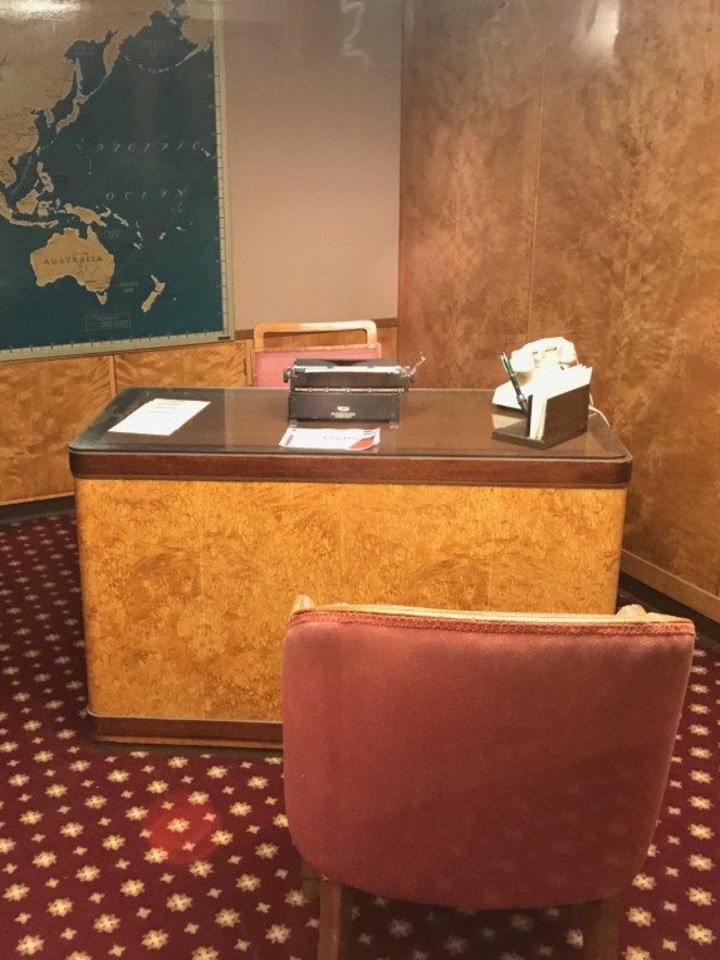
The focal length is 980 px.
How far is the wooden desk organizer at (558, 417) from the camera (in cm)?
256.8
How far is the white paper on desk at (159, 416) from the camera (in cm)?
288.5
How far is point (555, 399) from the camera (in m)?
2.50
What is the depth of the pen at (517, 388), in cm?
257.0
